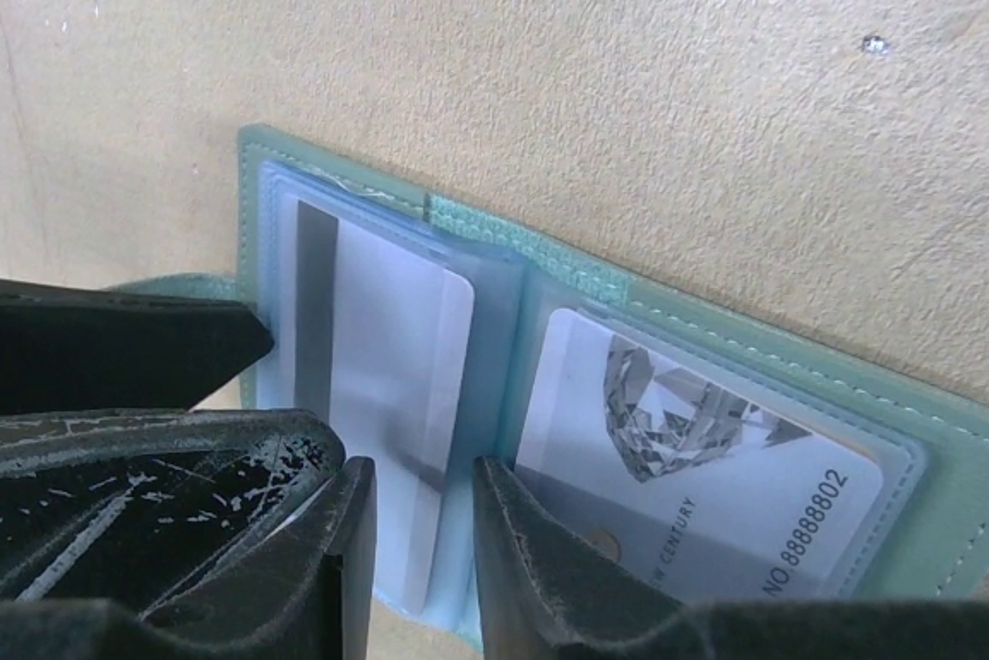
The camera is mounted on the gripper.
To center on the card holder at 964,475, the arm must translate right.
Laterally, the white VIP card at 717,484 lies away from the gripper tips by 1.9 inches to the right.
